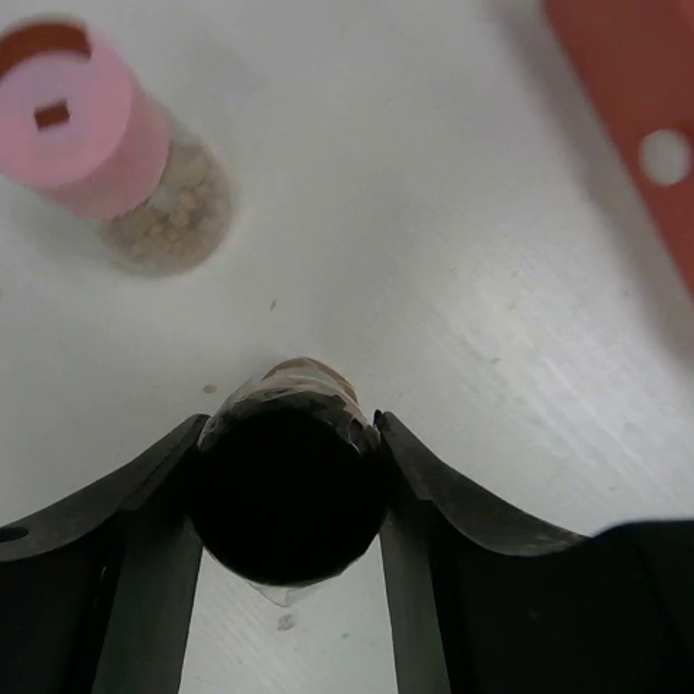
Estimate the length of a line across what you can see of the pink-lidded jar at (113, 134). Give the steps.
Actual size ≈ 4.0 cm
Edges: (50, 199), (150, 98)
Size in the image = √((150 − 50)² + (199 − 98)²) = 142 px
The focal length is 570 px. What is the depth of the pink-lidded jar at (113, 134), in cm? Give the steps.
Distance = focal length × actual size / size in the image = 570 × 4.0 / 142 = 16.1 cm
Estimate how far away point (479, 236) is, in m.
0.25
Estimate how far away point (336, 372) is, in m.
0.25
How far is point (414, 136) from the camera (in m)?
0.26
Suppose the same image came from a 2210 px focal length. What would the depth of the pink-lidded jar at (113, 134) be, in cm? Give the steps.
Distance = focal length × actual size / size in the image = 2210 × 4.0 / 142 = 62.3 cm
